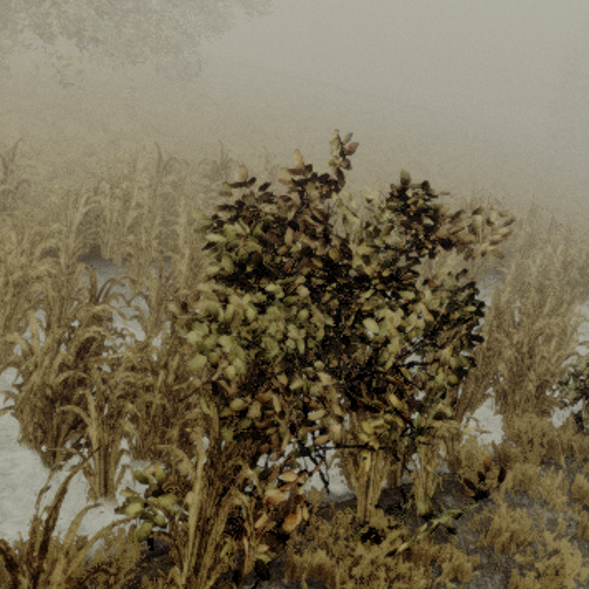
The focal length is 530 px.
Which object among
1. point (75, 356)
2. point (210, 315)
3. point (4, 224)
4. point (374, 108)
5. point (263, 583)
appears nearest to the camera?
point (210, 315)

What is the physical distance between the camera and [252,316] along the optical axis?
411 centimetres

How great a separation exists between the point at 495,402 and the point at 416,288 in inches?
140

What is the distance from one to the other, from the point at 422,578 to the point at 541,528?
5.98 feet

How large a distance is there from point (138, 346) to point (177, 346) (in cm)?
48

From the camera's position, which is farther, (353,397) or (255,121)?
(255,121)

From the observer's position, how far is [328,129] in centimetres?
2679

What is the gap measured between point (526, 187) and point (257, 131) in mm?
15663

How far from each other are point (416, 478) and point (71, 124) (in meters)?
14.6

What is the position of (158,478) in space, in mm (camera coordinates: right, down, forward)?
(-984, 1346, 4534)

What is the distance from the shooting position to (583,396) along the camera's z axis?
25.4ft

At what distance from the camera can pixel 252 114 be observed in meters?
26.1

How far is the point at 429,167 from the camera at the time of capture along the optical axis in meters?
24.0

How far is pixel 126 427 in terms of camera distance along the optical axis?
17.9 feet

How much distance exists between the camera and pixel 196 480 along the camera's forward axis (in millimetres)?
4028

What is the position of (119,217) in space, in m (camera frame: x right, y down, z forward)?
(-2.88, -1.40, 9.49)

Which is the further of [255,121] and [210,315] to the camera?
[255,121]

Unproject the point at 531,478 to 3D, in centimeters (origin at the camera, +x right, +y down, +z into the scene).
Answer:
(297, 224, 657)

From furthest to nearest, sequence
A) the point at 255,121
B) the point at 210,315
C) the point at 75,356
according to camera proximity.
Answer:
the point at 255,121, the point at 75,356, the point at 210,315

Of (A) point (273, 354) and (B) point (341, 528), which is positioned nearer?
(A) point (273, 354)

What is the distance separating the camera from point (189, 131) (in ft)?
64.8

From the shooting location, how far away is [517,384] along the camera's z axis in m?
7.62
